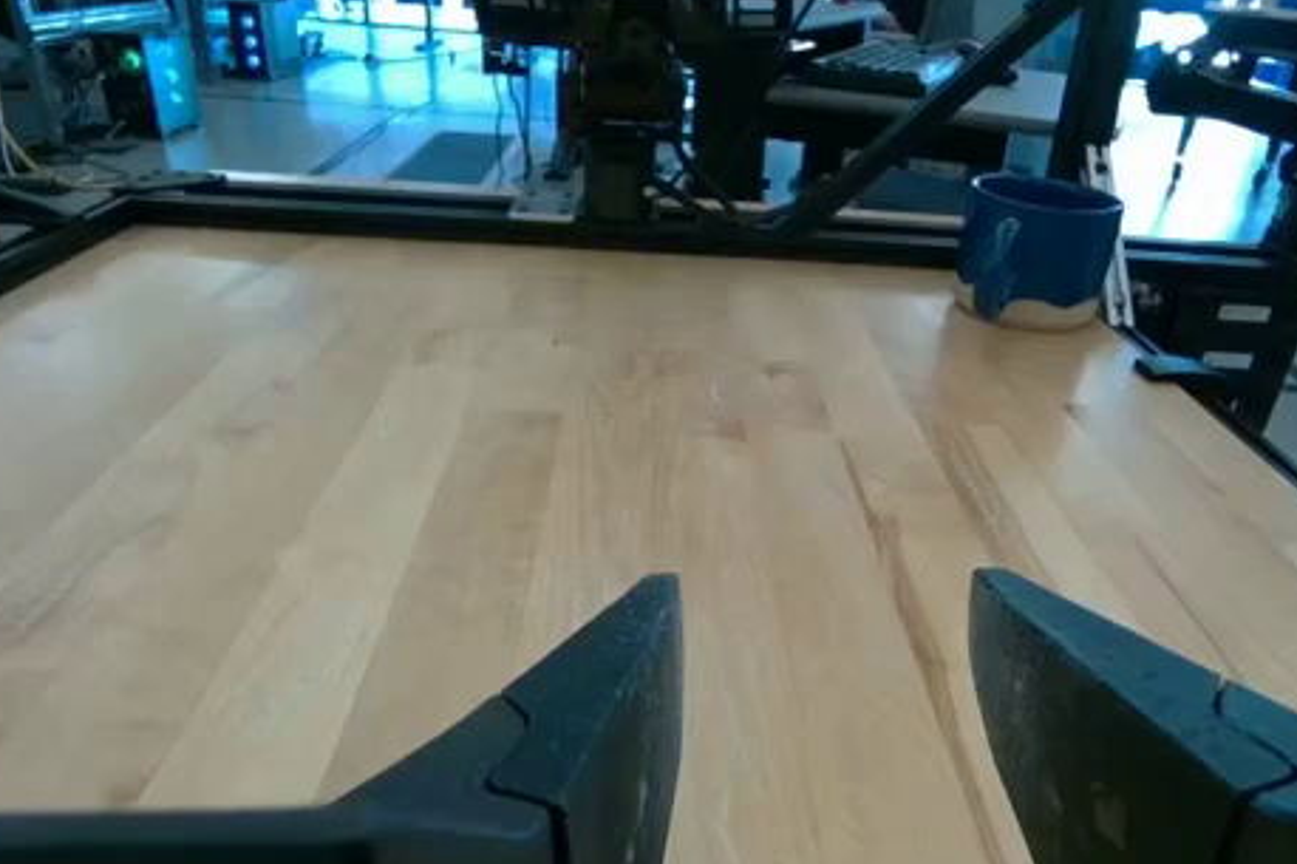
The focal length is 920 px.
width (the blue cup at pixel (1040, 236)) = 4 inches.
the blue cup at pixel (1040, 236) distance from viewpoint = 24 inches.
